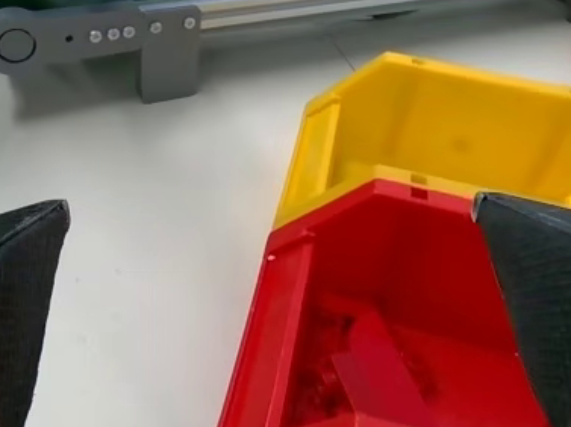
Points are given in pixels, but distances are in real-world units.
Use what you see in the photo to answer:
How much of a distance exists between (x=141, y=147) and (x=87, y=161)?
0.120ft

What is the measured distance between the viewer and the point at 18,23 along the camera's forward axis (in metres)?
0.320

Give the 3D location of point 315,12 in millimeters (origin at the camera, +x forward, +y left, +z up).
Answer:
(462, -23, 157)

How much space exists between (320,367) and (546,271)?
0.558ft

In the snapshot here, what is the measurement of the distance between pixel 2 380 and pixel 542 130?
0.351m

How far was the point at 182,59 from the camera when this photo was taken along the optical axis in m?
0.409

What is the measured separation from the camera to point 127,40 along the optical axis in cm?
37.4

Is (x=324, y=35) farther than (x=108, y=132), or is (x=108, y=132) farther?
(x=324, y=35)

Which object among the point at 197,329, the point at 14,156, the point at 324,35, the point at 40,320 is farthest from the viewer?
the point at 324,35

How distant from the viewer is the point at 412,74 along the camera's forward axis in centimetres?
34.6

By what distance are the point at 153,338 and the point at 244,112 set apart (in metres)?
0.197

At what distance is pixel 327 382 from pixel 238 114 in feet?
0.773

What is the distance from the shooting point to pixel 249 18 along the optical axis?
42.7 centimetres

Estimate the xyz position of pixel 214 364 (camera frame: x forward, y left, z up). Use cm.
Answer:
(28.0, 3.3, -6.9)

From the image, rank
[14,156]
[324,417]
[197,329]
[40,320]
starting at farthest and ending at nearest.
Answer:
[14,156] → [197,329] → [324,417] → [40,320]

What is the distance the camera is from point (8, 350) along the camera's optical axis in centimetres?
7.2

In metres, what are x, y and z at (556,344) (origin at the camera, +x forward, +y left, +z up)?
(0.085, -0.035, -0.017)

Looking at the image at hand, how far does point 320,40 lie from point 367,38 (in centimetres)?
4.7

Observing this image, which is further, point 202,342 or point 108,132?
point 108,132

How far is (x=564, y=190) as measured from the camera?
15.09 inches

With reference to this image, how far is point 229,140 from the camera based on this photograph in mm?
402

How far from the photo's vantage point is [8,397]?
0.072m

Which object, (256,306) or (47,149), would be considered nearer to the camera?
(256,306)
